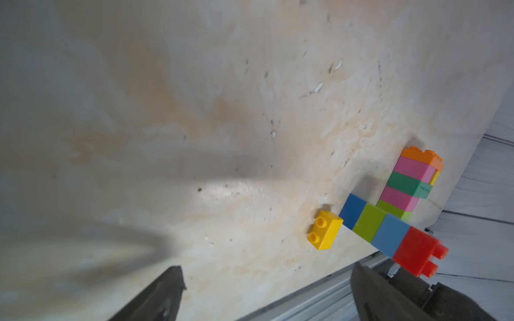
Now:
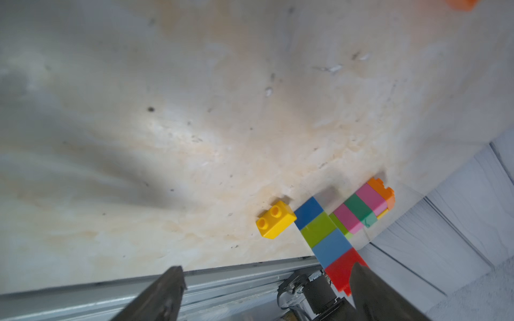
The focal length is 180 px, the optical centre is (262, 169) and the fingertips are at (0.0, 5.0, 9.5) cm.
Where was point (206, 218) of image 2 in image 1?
[264, 252]
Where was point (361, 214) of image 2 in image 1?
[410, 188]
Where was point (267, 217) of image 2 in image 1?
[315, 230]
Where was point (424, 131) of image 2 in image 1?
[437, 80]
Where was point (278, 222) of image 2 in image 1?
[328, 231]
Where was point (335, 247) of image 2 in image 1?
[393, 233]
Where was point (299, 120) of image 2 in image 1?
[306, 140]
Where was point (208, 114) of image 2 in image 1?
[237, 172]
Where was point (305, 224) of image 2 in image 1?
[355, 222]
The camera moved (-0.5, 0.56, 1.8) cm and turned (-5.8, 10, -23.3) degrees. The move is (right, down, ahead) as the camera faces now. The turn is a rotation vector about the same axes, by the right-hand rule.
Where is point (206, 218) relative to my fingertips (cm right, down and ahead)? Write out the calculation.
Same point in image 1: (264, 252)
Lens distortion: small
Without the rotation = (264, 252) rotated by (5.8, -10, 23.3) degrees = (204, 221)
Shift in y = 221 - 218 = 3 px, too small to triangulate
Depth ≈ 13.0 cm
Right of the camera ≈ -4.1 cm
Down from the camera ≈ 3.3 cm
Offset = (right, down, depth) - fingertips = (-4.1, 3.3, 13.0) - (0.0, 5.0, 9.5) = (-4.1, -1.7, 3.5) cm
If I closed now, would that point be between the fingertips? no
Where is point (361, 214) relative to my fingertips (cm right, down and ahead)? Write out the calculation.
Same point in image 1: (410, 188)
Lens distortion: small, but non-square pixels can throw off triangulation
Depth ≈ 22.4 cm
Right of the camera ≈ 12.3 cm
Down from the camera ≈ 5.2 cm
Offset = (right, down, depth) - fingertips = (12.3, 5.2, 22.4) - (0.0, 5.0, 9.5) = (12.3, 0.2, 12.9) cm
If I closed now, would that point be between the fingertips? no
